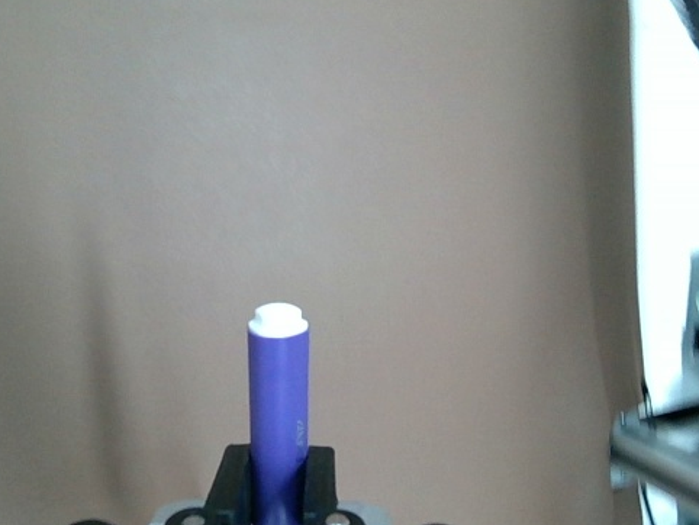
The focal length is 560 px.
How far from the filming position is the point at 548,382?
546 millimetres

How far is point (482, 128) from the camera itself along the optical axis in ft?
1.615

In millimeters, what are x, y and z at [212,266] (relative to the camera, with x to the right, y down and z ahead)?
(-106, 3, 427)

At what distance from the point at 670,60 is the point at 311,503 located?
0.585 metres

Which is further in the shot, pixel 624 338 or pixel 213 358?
pixel 624 338

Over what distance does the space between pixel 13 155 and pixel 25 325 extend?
120 mm

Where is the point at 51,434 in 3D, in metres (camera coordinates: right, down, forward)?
(-0.222, 0.128, 0.402)

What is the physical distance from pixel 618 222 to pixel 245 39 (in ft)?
1.260

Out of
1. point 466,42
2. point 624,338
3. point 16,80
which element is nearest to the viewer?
point 16,80

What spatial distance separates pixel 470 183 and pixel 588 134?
0.426 feet

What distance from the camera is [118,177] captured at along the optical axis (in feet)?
1.303

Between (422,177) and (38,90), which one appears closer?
(38,90)

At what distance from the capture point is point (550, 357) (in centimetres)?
54.4

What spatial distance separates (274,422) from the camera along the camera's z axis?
14.1 centimetres

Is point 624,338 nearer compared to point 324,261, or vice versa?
point 324,261

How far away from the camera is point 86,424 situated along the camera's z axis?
408 millimetres

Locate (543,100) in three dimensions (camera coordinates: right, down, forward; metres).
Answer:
(0.171, -0.143, 0.510)

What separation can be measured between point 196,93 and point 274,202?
99mm

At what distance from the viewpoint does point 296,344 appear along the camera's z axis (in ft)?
0.454

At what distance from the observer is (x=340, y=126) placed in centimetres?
44.9

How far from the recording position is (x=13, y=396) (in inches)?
15.38

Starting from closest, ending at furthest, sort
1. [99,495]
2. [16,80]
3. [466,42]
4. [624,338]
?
[16,80] → [99,495] → [466,42] → [624,338]

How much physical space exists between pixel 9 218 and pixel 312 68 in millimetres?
248
